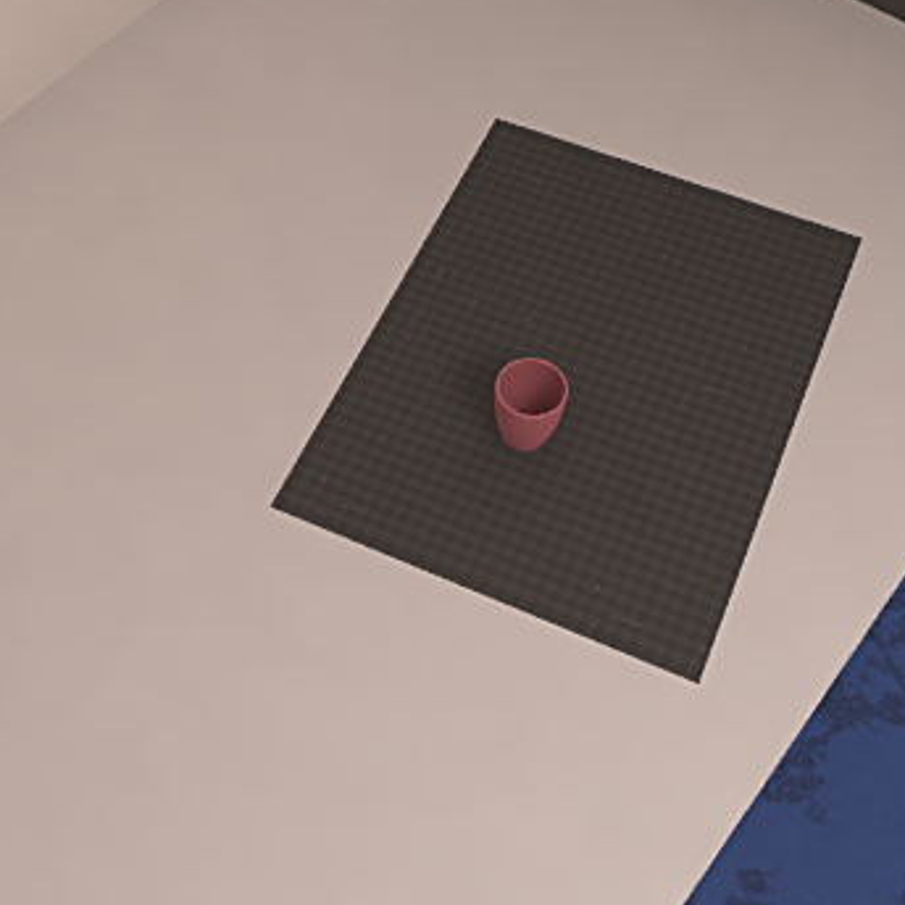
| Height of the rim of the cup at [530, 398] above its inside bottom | 5.1 cm |
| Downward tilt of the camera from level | 58 deg |
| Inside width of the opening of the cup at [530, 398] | 4.5 cm |
